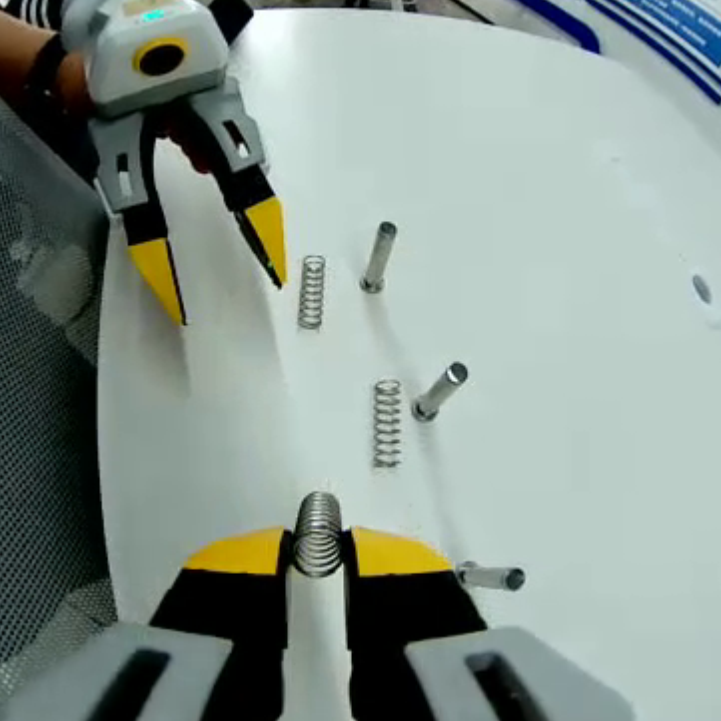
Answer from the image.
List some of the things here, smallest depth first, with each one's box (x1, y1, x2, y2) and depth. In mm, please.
1. metal pin: [455, 561, 525, 591]; 190 mm
2. metal pin: [411, 361, 469, 421]; 230 mm
3. metal pin: [360, 222, 397, 294]; 285 mm

